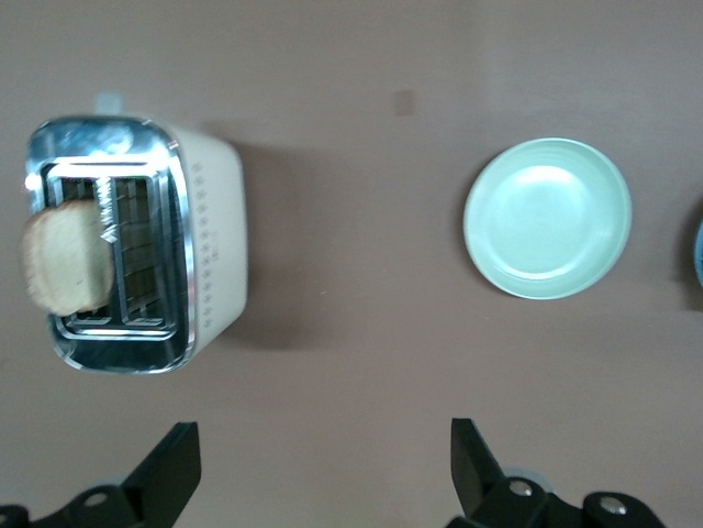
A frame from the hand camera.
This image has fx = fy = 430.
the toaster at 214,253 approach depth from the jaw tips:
11 inches
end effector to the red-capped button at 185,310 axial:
can't see any red-capped button
